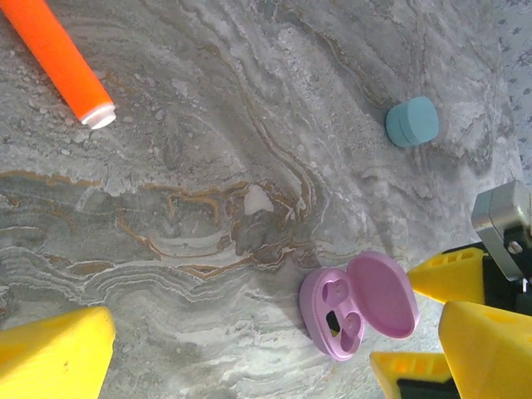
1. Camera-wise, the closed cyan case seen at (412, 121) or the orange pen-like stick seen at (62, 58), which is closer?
Weighing the closed cyan case seen at (412, 121) against the orange pen-like stick seen at (62, 58) for camera distance, the nearer is the orange pen-like stick.
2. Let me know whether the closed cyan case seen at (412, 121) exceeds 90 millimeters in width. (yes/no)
No
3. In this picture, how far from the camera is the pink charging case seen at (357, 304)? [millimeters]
The pink charging case seen at (357, 304) has a depth from the camera of 215 millimeters.
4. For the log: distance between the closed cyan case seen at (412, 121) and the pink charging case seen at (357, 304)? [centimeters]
In the real scene, the closed cyan case seen at (412, 121) and the pink charging case seen at (357, 304) are separated by 16 centimeters, point to point.
